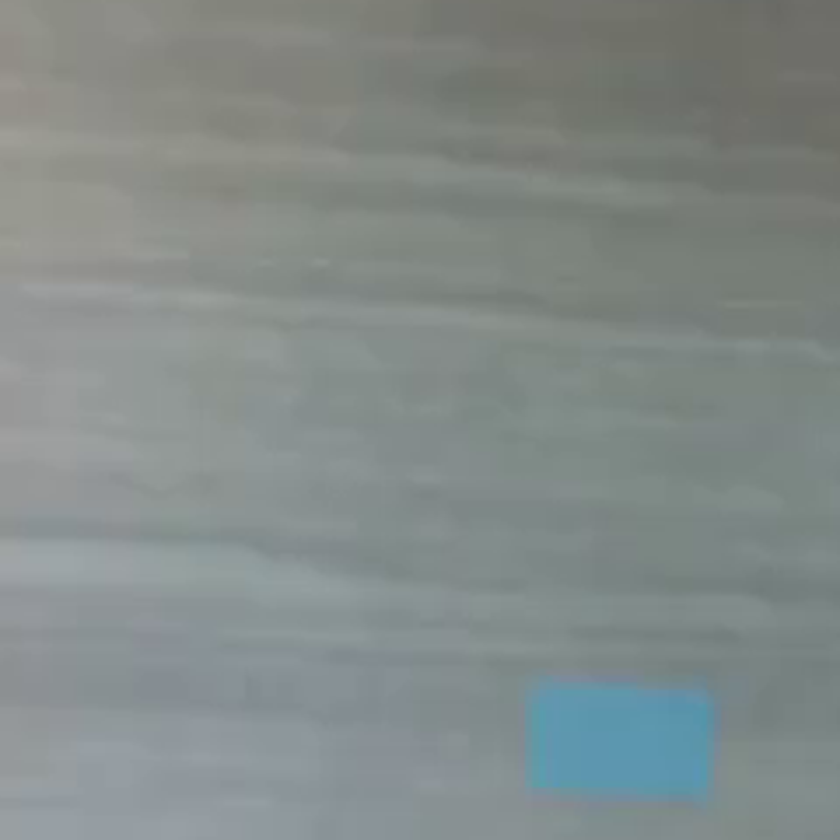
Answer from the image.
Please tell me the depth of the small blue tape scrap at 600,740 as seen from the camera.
31.7 cm
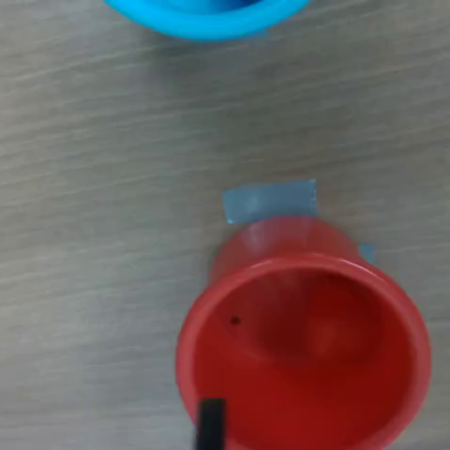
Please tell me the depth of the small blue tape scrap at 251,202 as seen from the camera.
27.1 cm
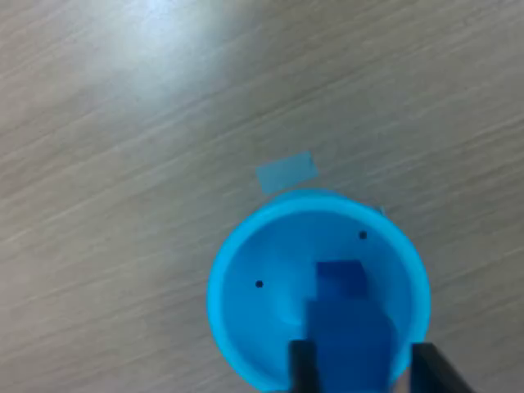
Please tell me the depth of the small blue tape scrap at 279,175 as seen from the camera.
28.9 cm
